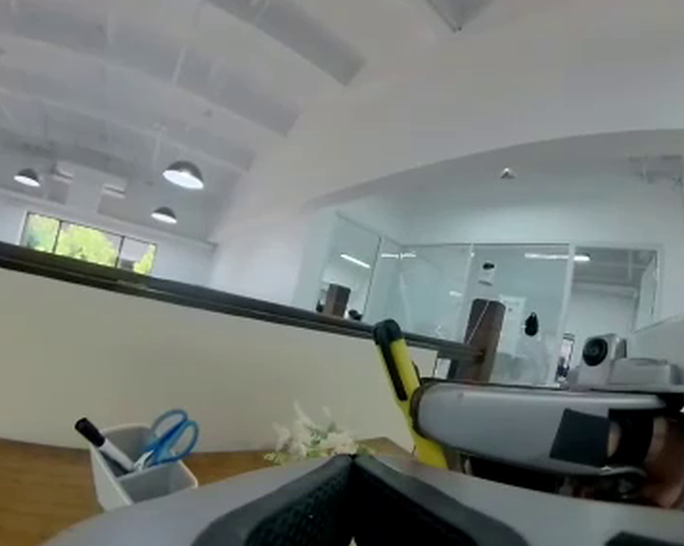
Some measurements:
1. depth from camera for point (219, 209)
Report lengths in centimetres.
about 542.2 centimetres
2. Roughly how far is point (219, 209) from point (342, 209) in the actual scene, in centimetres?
about 288.5 centimetres
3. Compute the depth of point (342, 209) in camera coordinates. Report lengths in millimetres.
about 3838 millimetres
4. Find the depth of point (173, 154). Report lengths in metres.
about 4.643 metres
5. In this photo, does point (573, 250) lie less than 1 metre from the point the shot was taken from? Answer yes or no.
no
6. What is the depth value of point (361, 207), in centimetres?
about 393.3 centimetres
